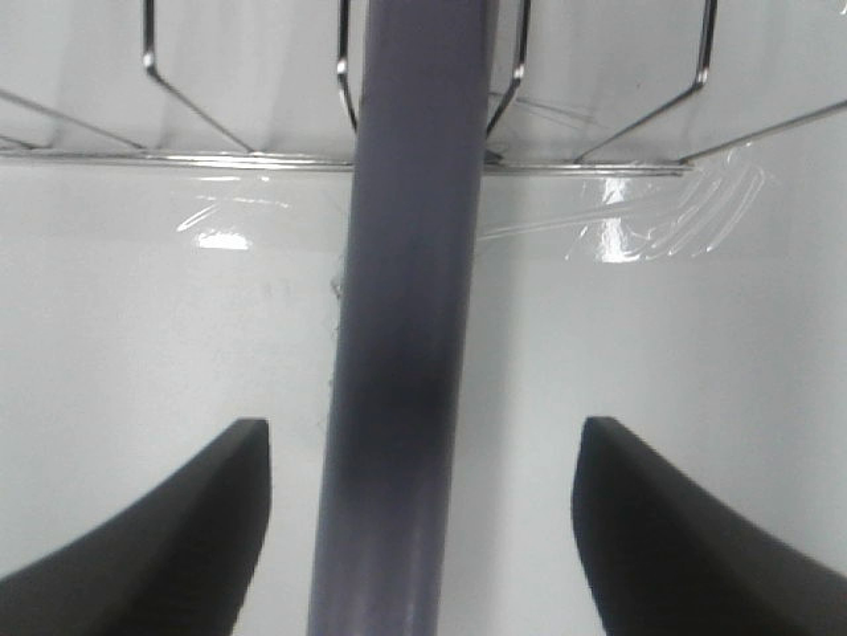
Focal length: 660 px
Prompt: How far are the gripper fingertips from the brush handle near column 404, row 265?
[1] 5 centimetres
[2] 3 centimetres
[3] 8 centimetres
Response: 1

